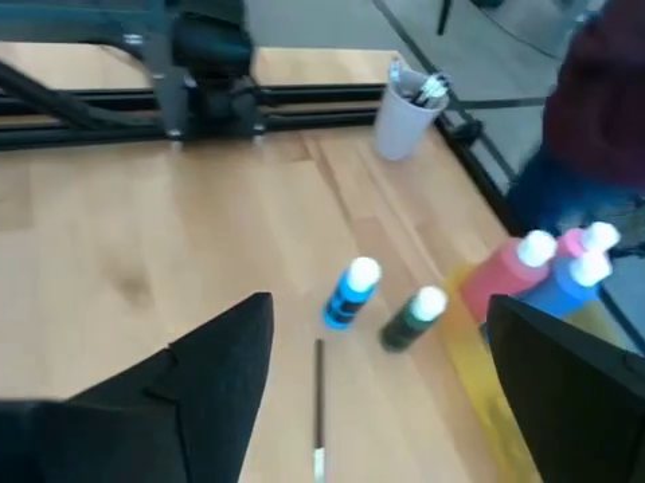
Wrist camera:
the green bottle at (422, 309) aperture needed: 3.2 cm
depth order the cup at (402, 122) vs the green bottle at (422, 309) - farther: the cup
